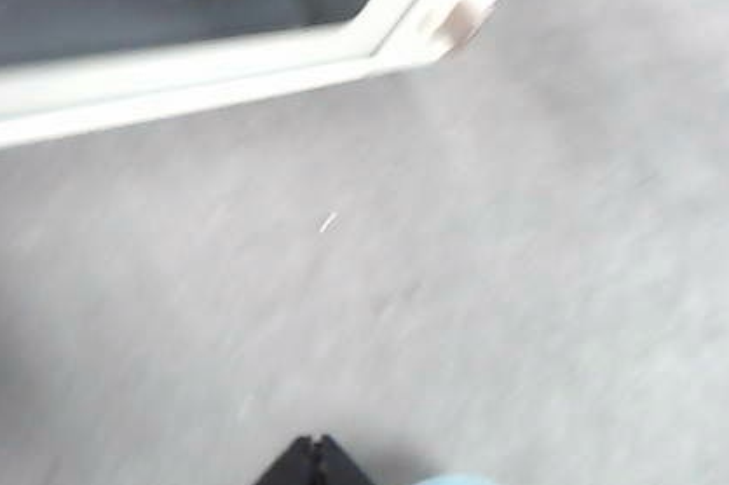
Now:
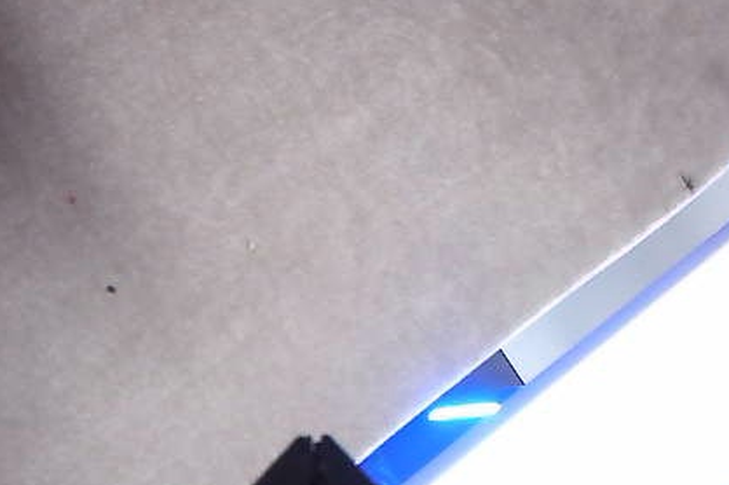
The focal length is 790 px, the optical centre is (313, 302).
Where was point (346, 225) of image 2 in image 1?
out of view
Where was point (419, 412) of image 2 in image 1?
out of view
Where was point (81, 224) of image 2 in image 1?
out of view
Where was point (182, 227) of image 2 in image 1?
out of view
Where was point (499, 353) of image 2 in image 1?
out of view
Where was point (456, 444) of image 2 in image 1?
out of view
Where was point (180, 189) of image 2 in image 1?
out of view
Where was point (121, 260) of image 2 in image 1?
out of view
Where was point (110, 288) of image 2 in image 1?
out of view
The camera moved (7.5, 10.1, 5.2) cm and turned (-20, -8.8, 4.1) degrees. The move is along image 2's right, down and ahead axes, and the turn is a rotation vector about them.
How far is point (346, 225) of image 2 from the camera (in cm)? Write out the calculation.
Match in image 1: out of view, so can't triangulate
Depth ≈ 32.9 cm
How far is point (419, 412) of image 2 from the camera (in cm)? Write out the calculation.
Match in image 1: out of view, so can't triangulate
Depth ≈ 33.1 cm
